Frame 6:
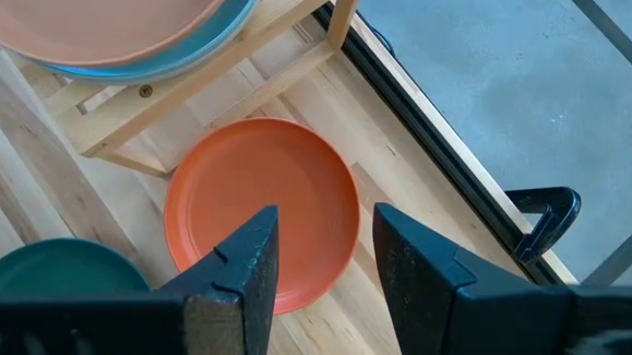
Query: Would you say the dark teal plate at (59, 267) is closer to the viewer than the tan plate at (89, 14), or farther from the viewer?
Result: farther
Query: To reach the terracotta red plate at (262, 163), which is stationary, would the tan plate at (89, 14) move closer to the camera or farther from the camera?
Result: farther
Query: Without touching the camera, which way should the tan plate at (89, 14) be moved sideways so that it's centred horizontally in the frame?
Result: right
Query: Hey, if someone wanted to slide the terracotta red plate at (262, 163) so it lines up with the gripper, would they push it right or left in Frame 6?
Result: right
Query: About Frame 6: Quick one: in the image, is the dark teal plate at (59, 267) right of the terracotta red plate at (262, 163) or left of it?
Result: left
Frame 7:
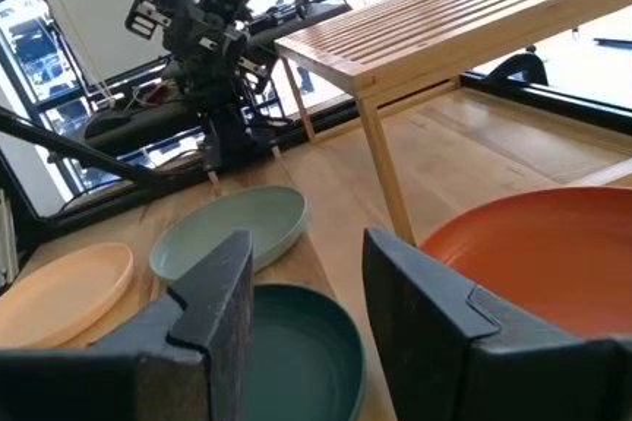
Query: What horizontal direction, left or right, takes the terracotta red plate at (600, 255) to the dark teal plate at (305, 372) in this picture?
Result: left
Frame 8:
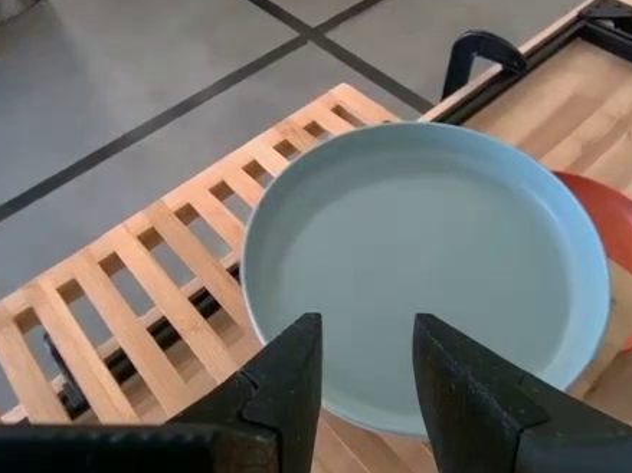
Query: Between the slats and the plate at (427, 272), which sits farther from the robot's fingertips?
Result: the slats
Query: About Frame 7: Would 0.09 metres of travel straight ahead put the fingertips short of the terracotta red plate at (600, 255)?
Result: yes
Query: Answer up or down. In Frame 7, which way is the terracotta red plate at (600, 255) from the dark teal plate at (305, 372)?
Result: up
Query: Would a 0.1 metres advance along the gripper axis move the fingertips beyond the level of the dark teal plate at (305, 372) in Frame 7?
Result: no
